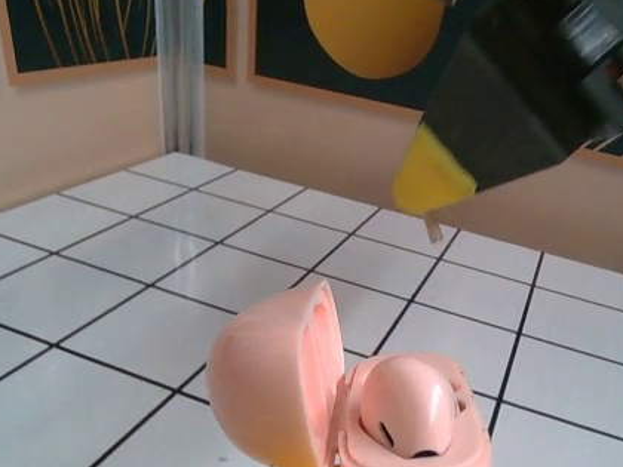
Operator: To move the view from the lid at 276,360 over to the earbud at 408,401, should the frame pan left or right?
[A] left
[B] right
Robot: B
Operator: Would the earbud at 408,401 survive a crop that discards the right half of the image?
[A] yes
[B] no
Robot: B
